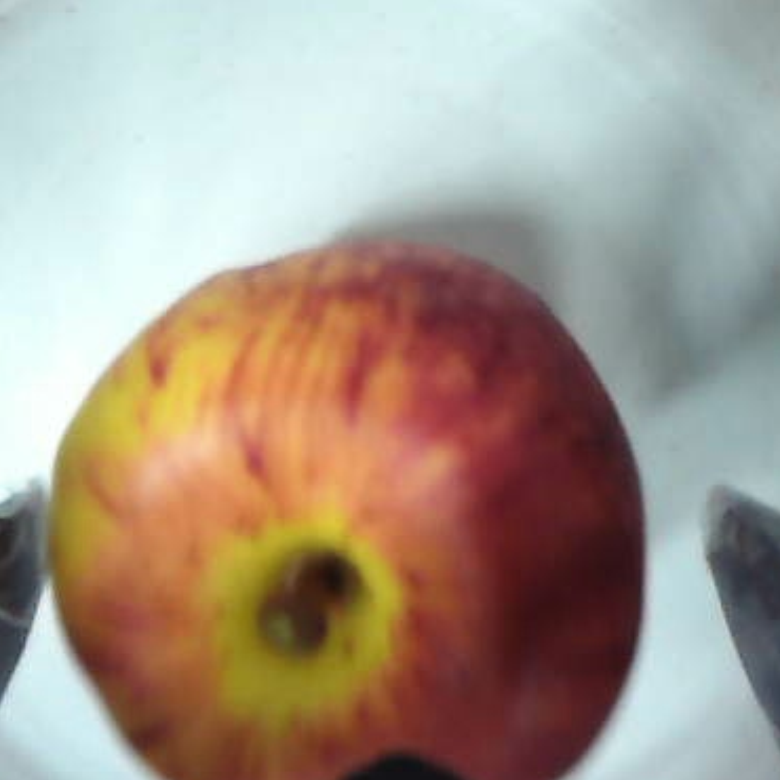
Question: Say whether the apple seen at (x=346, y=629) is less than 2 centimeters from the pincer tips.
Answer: no

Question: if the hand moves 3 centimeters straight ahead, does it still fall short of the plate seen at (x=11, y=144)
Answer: yes

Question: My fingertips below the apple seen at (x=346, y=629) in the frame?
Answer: no

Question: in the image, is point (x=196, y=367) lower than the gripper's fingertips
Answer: no

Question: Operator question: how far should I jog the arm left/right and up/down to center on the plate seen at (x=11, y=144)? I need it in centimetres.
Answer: 6.2 centimeters left / 4.4 centimeters up

